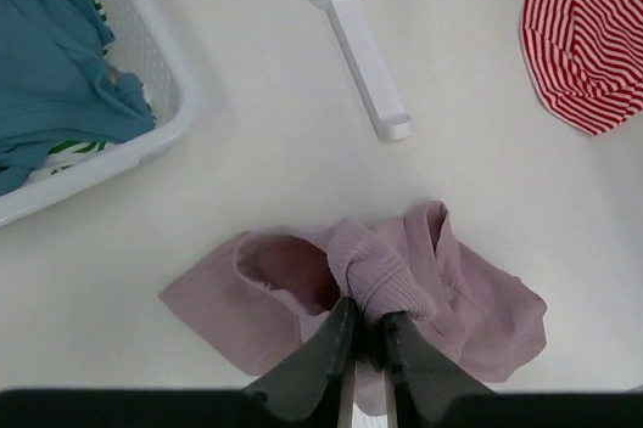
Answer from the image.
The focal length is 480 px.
Quick check: fingertips to the pink garment at x=262, y=292, along the approach axis, how far? -> 14.6 cm.
left or right of the jaws: the blue cloth at x=54, y=93 -> Left.
If the hand keeps moving straight where it points, how far until the fingertips are level with the blue cloth at x=54, y=93? -> 23.0 cm.
What's the sideways correction so the jaws line up with the pink garment at x=262, y=292? -> Left 9.6 cm.
How far to go forward till I'm level with the white basket at x=146, y=50? -> 26.4 cm.
How far left/right must the TCP travel to sit in line with the white basket at x=146, y=50? -> Left 17.7 cm.
